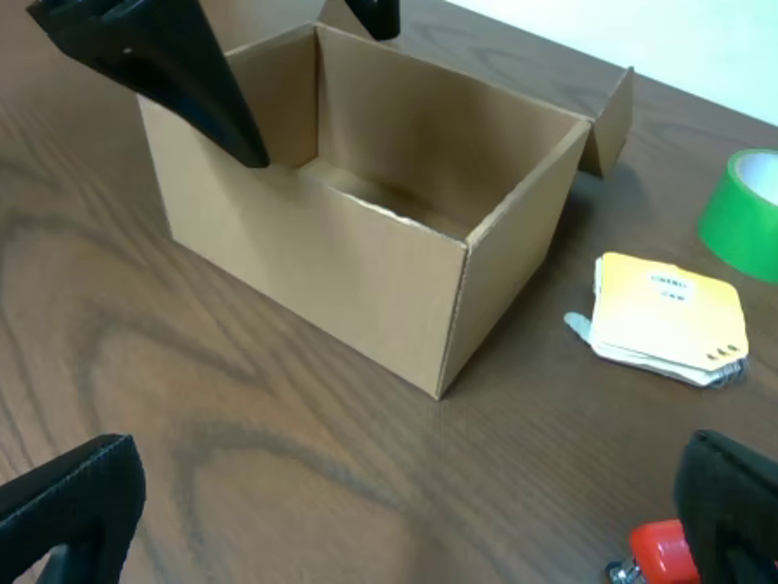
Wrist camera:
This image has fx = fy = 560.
Tell me the distance from the camera to the yellow notepad. (Unit: millimetres) Number only.
300
The yellow notepad width in millimetres? Number only.
80
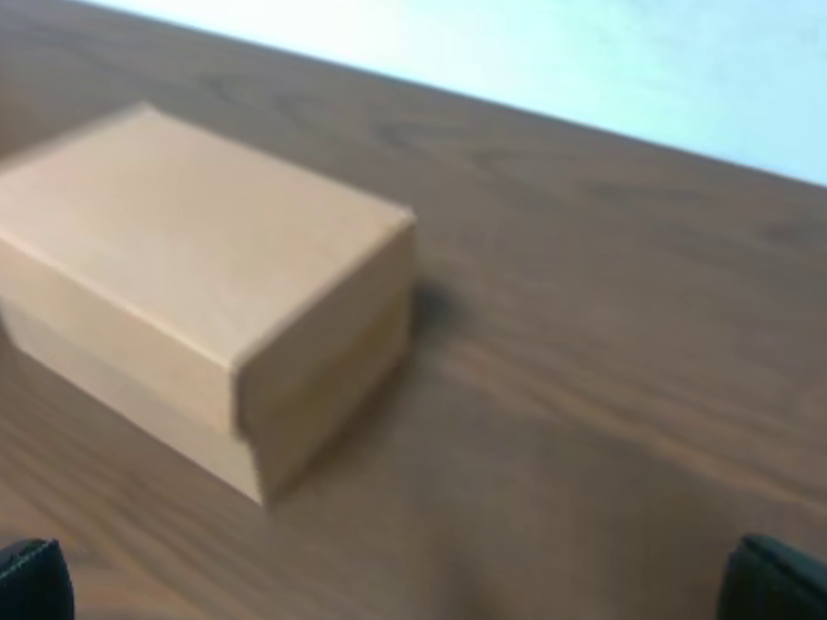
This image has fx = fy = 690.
Tell me the distance from the camera to the box. (Unit: millimetres) Number only.
298
The box width in millimetres? Number only.
157
